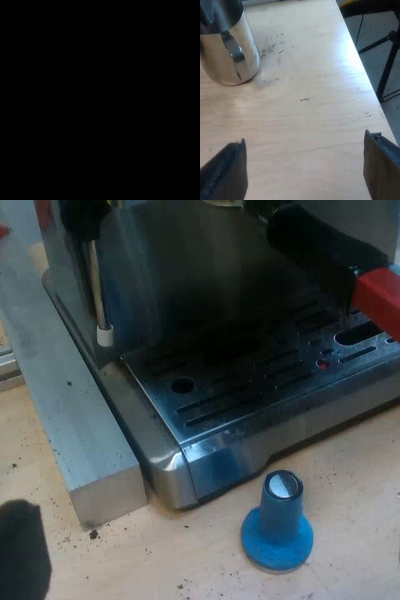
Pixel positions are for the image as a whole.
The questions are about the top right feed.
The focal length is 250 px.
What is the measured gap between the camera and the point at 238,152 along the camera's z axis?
101 mm

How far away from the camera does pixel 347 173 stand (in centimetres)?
27.2

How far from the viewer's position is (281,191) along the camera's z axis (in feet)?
0.871

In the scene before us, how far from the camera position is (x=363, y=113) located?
0.313 meters

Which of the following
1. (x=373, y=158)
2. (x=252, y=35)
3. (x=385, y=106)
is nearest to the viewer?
(x=373, y=158)

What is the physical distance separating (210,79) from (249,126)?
0.322 feet

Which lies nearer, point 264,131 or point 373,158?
point 373,158

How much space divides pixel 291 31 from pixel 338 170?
23.1cm

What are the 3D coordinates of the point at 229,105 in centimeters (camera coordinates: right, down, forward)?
(-9.1, 0.7, 33.2)

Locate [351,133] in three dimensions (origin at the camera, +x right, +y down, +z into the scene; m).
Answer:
(0.060, 0.039, 0.298)

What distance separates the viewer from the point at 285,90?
1.116 ft

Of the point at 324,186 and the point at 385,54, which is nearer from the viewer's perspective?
the point at 324,186

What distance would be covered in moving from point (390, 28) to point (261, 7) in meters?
1.256

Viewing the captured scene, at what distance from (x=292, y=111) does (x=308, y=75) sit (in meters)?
0.061

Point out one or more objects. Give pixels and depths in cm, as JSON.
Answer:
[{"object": "steel pitcher", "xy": [221, 45], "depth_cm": 28.5}]

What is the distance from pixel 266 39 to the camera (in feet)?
1.298

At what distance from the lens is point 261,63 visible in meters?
0.370

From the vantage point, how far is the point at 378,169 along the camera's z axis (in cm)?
10.2
